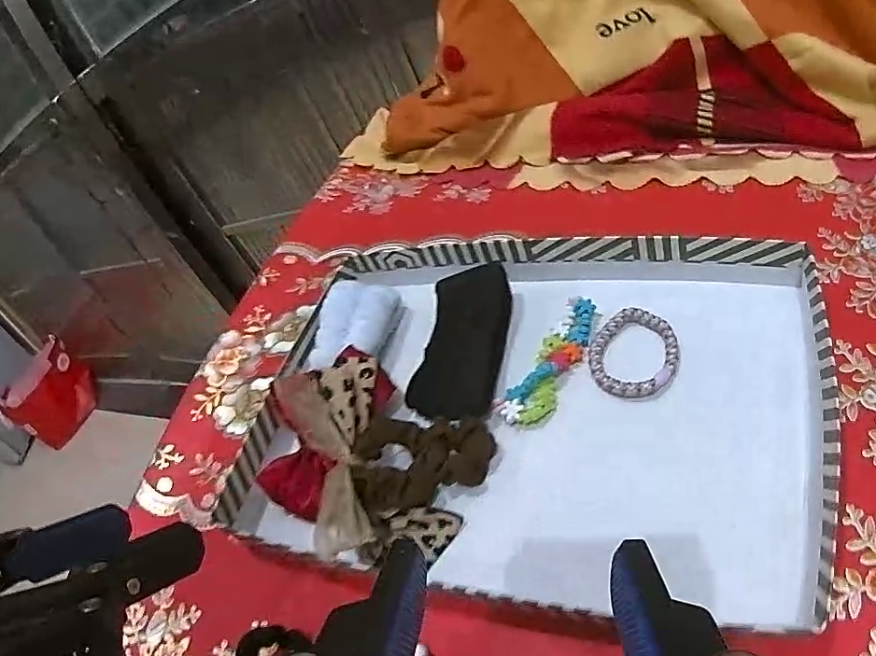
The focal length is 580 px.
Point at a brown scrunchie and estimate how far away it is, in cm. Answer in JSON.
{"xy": [448, 454], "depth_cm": 30.6}
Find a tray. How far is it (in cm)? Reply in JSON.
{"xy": [724, 471], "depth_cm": 27.7}
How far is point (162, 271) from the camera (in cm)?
122.6
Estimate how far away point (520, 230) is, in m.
0.439
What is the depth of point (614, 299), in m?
0.363
